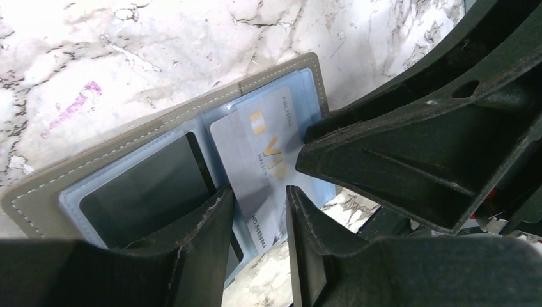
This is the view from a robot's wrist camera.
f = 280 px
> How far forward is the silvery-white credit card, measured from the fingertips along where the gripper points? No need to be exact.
2 centimetres
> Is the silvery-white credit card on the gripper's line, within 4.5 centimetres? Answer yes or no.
yes
